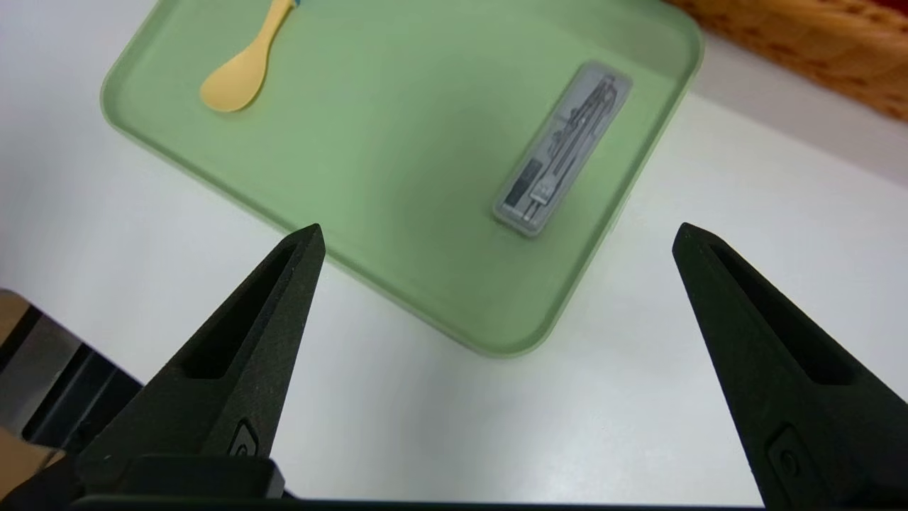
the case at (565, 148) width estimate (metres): 0.04
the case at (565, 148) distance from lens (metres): 0.31
